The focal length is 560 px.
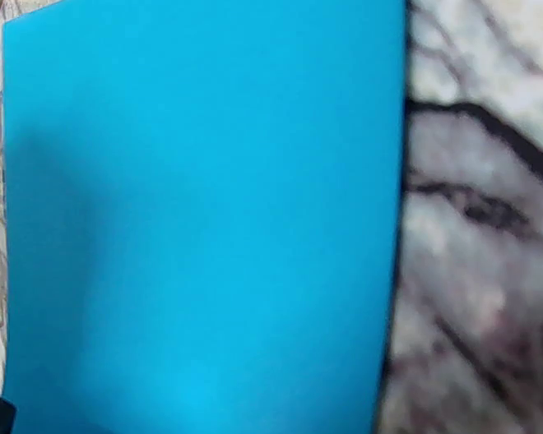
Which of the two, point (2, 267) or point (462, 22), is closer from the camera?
point (462, 22)

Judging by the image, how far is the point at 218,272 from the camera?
0.287ft

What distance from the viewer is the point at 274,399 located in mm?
80

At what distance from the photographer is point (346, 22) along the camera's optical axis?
69mm

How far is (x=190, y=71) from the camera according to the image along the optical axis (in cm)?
8.9

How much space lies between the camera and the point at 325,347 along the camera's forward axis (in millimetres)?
73

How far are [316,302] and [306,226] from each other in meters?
0.010

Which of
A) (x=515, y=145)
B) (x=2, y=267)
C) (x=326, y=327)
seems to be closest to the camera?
(x=515, y=145)

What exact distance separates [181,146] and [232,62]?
18 mm

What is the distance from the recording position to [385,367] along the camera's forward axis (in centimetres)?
6.8

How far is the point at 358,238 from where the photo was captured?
0.229ft

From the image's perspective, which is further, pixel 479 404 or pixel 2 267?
pixel 2 267

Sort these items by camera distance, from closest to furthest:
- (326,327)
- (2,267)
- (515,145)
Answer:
(515,145) → (326,327) → (2,267)

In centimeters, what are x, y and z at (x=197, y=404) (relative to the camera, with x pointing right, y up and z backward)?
(-1.3, -3.2, -9.1)

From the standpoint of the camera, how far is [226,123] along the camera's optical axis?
0.085 meters

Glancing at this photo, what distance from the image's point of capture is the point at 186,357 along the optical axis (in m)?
0.093

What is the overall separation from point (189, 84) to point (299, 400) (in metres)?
0.053

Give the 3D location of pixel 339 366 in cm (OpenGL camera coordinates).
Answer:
(0.9, -2.0, -7.2)

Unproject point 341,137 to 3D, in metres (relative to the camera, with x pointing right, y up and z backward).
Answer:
(0.009, 0.010, -0.071)

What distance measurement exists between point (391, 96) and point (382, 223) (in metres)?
0.016

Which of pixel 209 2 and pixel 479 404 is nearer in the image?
pixel 479 404

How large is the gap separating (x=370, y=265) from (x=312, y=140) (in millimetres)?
19
